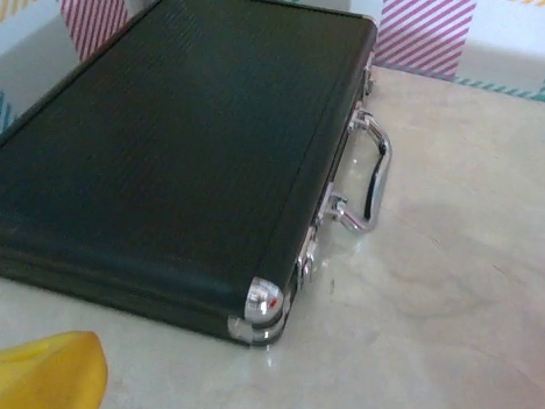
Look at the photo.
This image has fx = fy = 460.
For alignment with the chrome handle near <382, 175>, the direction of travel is right.
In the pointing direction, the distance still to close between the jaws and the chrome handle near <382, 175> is 25.6 cm.
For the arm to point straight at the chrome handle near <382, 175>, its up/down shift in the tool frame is 7.9 cm down.
